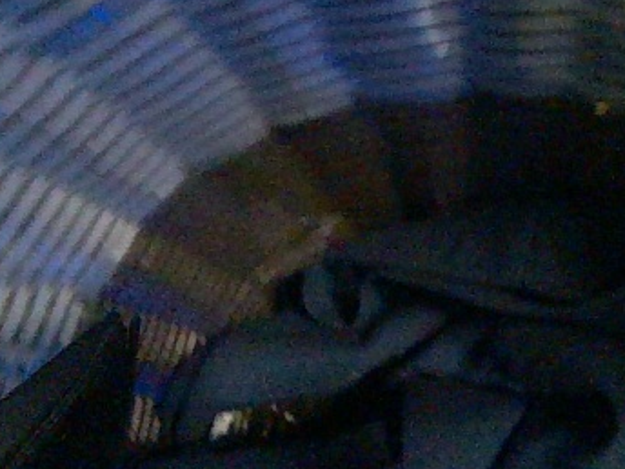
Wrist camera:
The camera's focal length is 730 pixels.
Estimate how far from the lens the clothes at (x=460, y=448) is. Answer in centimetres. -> Approximately 25 centimetres.
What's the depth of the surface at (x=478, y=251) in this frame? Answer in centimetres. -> Approximately 28 centimetres.
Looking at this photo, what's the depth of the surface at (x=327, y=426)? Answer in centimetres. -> Approximately 30 centimetres.
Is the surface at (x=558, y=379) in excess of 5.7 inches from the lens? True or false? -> True.
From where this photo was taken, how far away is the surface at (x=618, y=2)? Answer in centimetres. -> Approximately 19 centimetres.
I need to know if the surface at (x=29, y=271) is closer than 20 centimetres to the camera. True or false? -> False.
